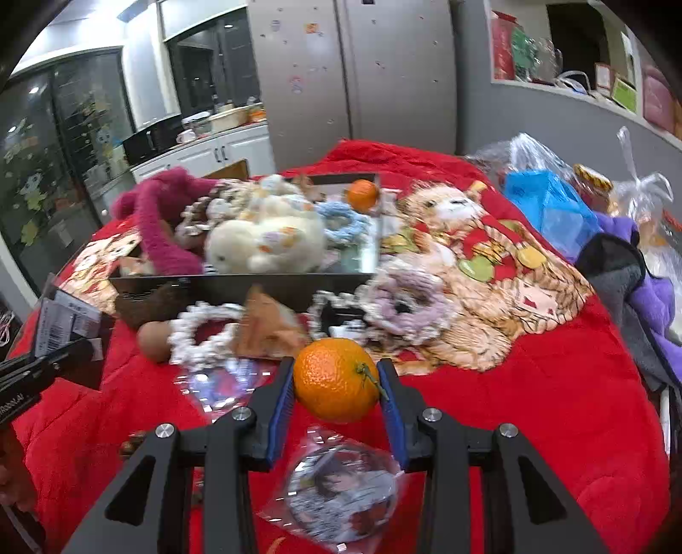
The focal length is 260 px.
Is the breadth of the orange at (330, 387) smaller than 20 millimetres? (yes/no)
no
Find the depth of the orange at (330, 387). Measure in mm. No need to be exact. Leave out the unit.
96
